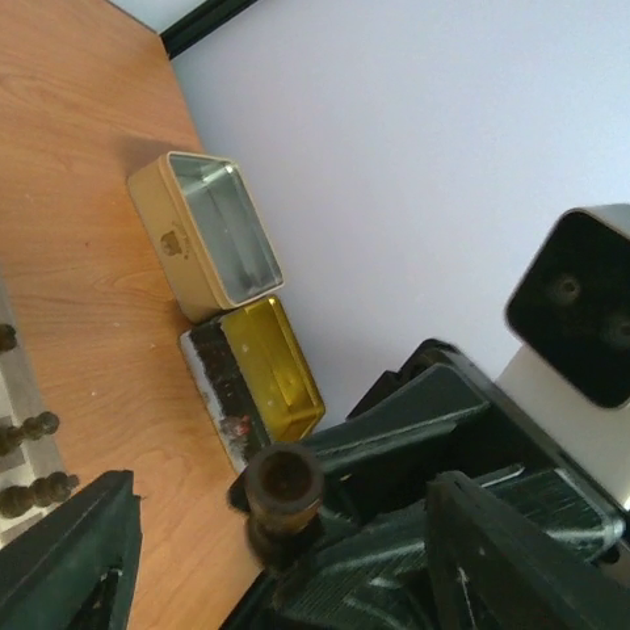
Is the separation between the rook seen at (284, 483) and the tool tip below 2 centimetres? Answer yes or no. Yes.
